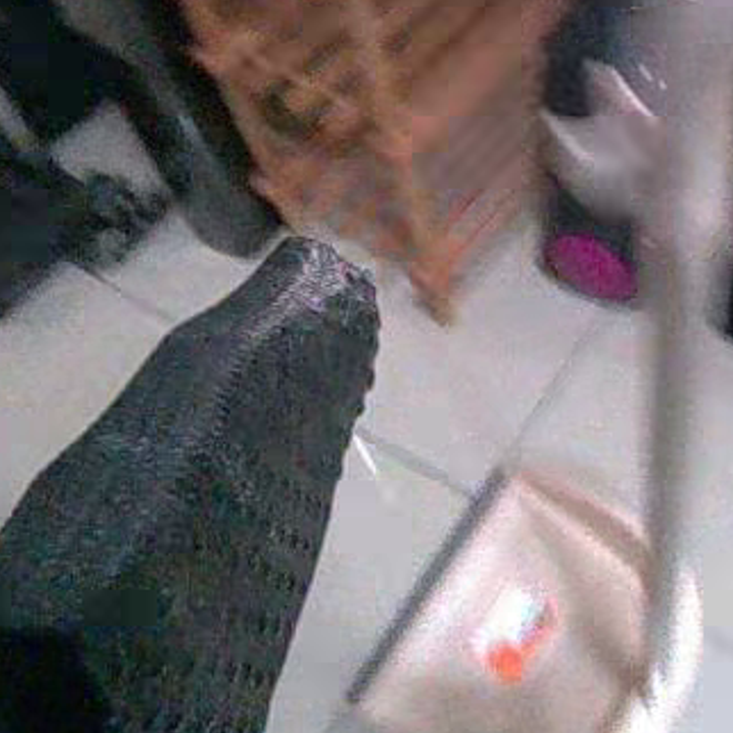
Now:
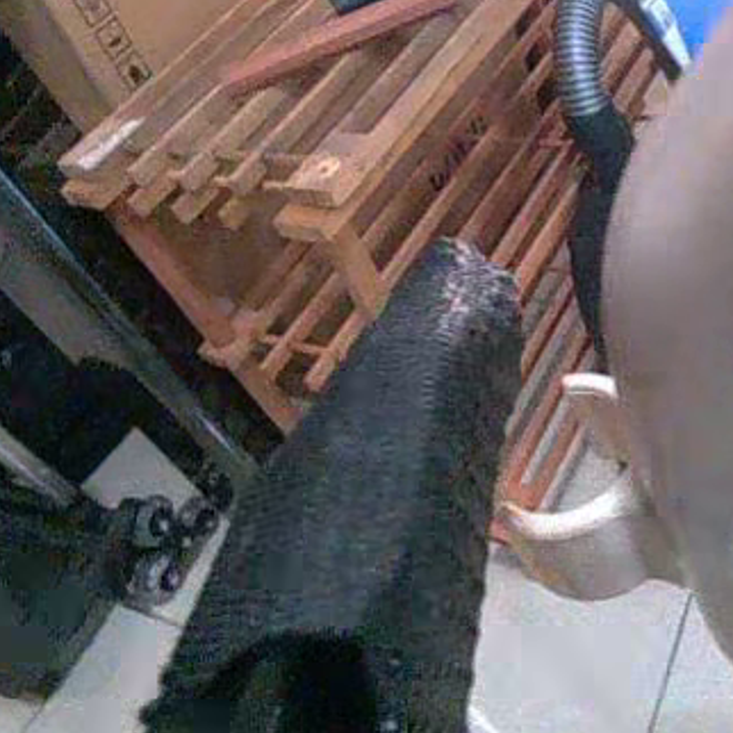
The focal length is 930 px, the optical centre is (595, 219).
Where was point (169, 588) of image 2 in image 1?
[118, 259]
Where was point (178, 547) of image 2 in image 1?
[137, 228]
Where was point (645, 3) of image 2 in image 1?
out of view
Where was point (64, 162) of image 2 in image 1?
out of view
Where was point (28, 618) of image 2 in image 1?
out of view
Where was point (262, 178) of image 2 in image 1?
out of view
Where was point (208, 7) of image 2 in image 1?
out of view
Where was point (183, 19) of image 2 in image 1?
out of view
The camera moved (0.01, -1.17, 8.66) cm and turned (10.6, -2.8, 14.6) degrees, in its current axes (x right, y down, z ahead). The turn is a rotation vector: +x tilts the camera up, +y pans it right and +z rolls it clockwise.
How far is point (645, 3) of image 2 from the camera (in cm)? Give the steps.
In image 1: out of view, so can't triangulate
Depth ≈ 71.9 cm
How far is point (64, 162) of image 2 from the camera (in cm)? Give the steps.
In image 1: out of view, so can't triangulate
Depth ≈ 63.0 cm
